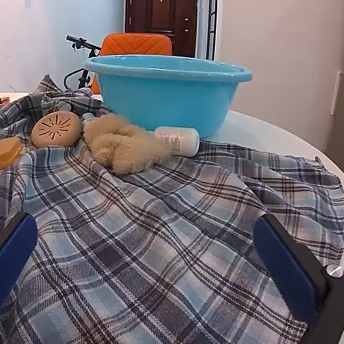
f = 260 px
the small white bottle at (x=177, y=140) aperture needed: 5 centimetres
far object the round white table at (x=291, y=145) vs the small white bottle at (x=177, y=140): the round white table
Distance (the small white bottle at (x=177, y=140), the round white table at (x=291, y=145)): 24 centimetres
